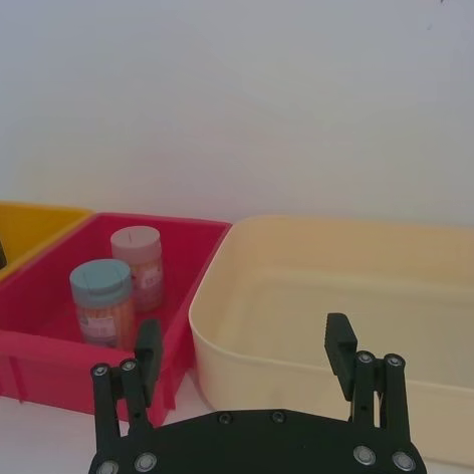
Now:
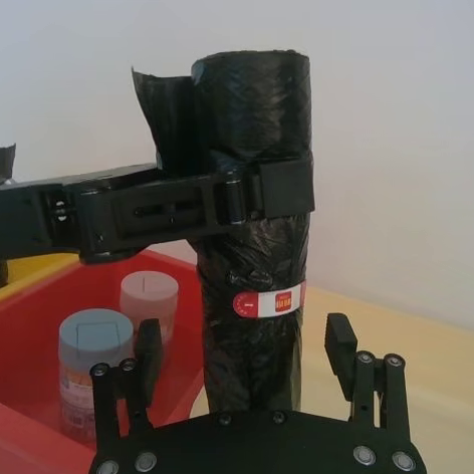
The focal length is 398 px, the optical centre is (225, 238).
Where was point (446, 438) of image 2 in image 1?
[400, 310]
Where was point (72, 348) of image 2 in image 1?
[84, 289]
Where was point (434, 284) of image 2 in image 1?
[375, 193]
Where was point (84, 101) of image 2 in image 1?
[38, 92]
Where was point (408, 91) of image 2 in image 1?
[321, 30]
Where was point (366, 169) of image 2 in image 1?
[299, 105]
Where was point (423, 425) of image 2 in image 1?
[381, 305]
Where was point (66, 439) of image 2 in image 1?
[98, 347]
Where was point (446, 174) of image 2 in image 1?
[366, 96]
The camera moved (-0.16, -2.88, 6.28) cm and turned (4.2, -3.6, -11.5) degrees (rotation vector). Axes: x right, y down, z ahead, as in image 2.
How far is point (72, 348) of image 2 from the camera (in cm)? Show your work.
Match in image 1: (84, 289)
Lens distortion: small
Without the rotation = (84, 289) rotated by (-4.2, 3.6, 11.5) degrees = (100, 291)
Shift in y = 291 − 348 = -57 px
Pixels from centre = 291 − 238 = 53 px
Depth = (focal length × move down − pixels from centre × move ahead) ÷ shift = (398 × (-2.88) − 53 × 6.28) ÷ (-57) = (-1146.24 − 332.84) ÷ (-57) = -1479.08 ÷ (-57) = 25.9 cm
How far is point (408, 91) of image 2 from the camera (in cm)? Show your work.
Match in image 1: (321, 30)
Lens distortion: small
Without the rotation = (321, 30) rotated by (-4.2, 3.6, 11.5) degrees = (381, 87)
Shift in x = 381 − 408 = -27 px
Pixels from centre = 381 − 225 = 156 px
Depth = (focal length × move right − pixels from centre × move ahead) ÷ shift = (398 × (-0.16) − 156 × 6.28) ÷ (-27) = (-63.68 − 979.68) ÷ (-27) = -1043.36 ÷ (-27) = 38.6 cm
